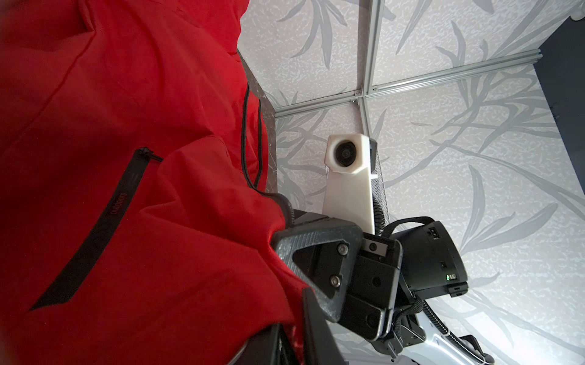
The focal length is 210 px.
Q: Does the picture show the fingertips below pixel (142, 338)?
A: Nope.
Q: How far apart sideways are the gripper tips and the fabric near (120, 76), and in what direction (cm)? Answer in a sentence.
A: To be in line with the fabric near (120, 76), the fingertips should slide 17.8 cm left.
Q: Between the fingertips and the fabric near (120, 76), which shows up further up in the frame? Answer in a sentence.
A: In the frame, the fabric near (120, 76) appears further up.
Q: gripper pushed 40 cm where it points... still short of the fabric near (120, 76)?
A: nope
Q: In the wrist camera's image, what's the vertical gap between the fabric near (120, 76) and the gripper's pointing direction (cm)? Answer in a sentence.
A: For the arm to point straight at the fabric near (120, 76), its up/down shift in the gripper's own frame is 8.4 cm up.
